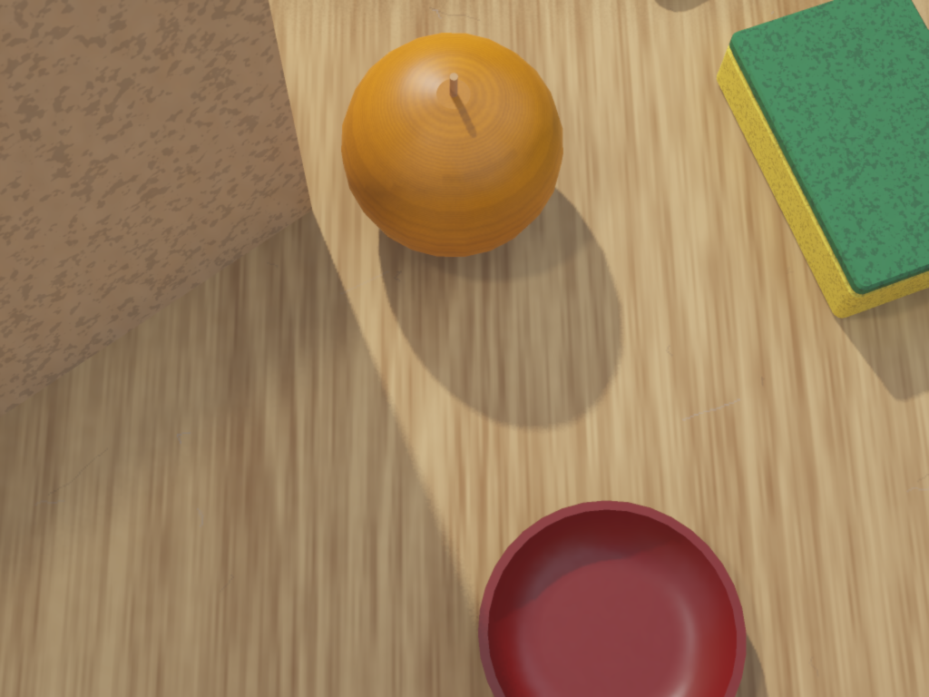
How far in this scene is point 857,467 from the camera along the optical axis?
0.443 m

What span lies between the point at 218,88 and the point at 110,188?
0.042 meters

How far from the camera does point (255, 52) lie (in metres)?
0.365

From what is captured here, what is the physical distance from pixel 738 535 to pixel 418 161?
161mm

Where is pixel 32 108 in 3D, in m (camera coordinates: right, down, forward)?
(-0.105, -0.058, 0.321)

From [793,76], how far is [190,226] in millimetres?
213

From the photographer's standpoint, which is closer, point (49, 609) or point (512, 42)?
point (49, 609)

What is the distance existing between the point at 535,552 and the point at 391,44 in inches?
7.84

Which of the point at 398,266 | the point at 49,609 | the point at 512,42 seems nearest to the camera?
the point at 49,609

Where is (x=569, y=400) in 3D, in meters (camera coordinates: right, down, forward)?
(0.036, 0.018, 0.449)

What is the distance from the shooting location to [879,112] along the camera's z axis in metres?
0.455

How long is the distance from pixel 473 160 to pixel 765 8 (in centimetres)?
16.2

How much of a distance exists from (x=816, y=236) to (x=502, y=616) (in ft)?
0.551

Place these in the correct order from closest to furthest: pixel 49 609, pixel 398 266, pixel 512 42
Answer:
pixel 49 609
pixel 398 266
pixel 512 42

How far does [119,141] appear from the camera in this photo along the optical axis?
35.7cm

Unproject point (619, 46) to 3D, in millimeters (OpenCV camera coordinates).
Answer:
(58, -113, 495)

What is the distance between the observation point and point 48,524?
432 mm

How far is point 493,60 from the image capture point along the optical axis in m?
0.419

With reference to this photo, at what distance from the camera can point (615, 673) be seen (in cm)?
41.5

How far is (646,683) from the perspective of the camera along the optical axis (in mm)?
415

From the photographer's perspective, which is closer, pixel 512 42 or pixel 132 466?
pixel 132 466

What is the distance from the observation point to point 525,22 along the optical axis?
498mm
